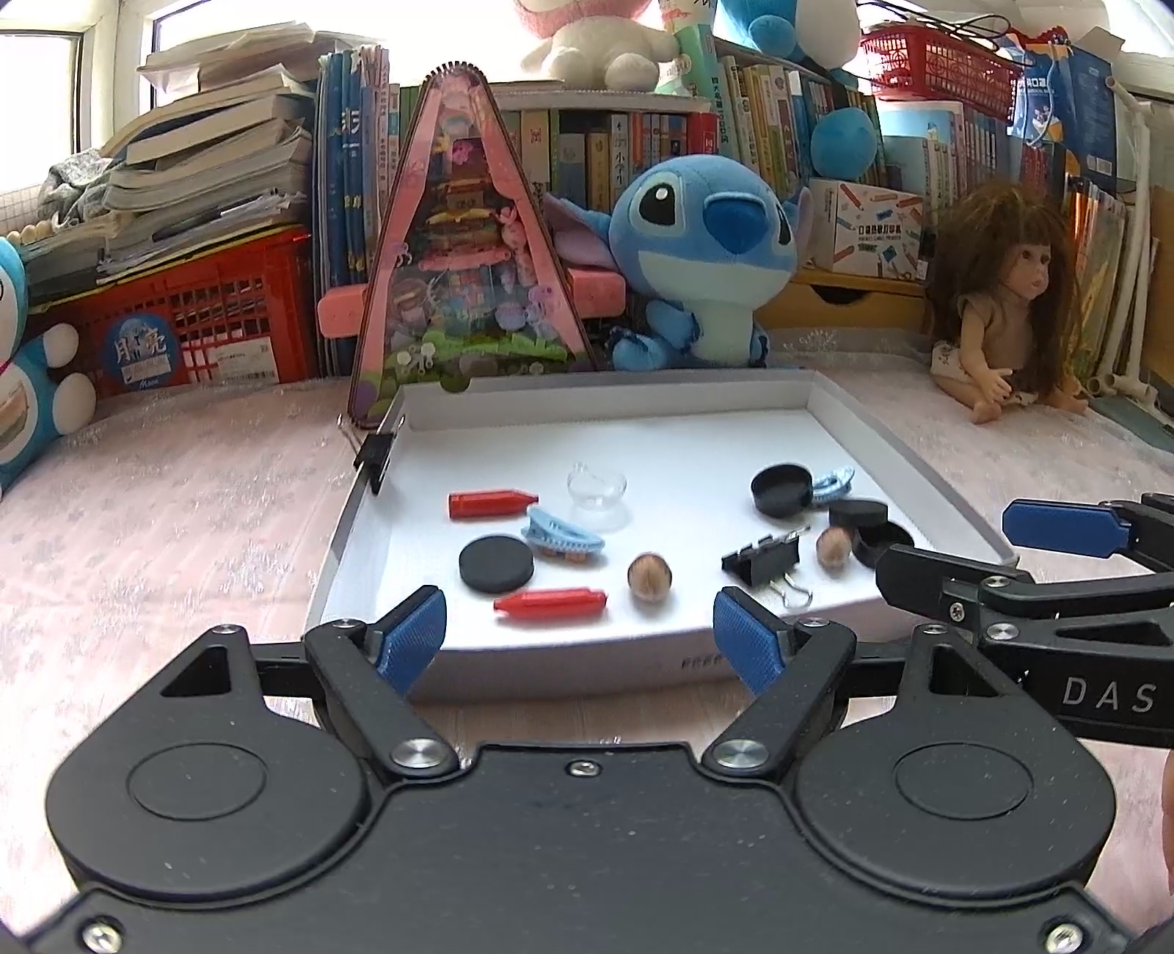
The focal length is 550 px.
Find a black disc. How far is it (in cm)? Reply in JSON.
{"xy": [497, 562], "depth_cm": 23.8}
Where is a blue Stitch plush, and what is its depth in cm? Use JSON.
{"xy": [696, 243], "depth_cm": 34.7}
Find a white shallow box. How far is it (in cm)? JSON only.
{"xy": [587, 664], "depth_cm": 17.2}
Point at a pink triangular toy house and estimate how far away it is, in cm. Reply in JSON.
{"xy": [463, 243], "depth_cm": 34.4}
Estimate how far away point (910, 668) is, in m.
0.07
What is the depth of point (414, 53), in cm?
47.0
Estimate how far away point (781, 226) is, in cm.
35.9
